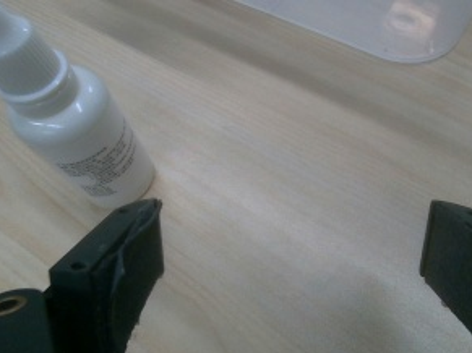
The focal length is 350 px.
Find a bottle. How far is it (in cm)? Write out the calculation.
Location: (67, 120)
Edges: (16, 132), (74, 67)
Span in pixels = √((74 - 16)² + (132 - 67)²) = 87 px
Actual span ≈ 2.5 cm
Distance from the camera = focal length × actual span / span in pixels = 350 × 2.5 / 87 = 10.1 cm
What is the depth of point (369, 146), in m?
0.152
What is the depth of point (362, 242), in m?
0.134
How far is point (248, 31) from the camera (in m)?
0.187
